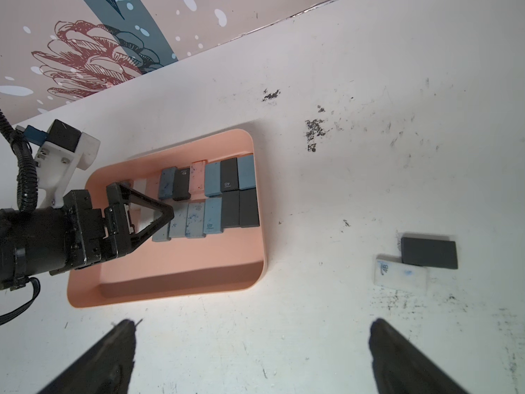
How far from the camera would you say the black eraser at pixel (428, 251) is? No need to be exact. Estimated at 23 cm.
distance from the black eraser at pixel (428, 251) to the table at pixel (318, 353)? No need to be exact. Roughly 14 cm in a straight line.
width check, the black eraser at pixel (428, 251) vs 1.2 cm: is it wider yes
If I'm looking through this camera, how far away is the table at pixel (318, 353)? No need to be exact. Roughly 24 cm.
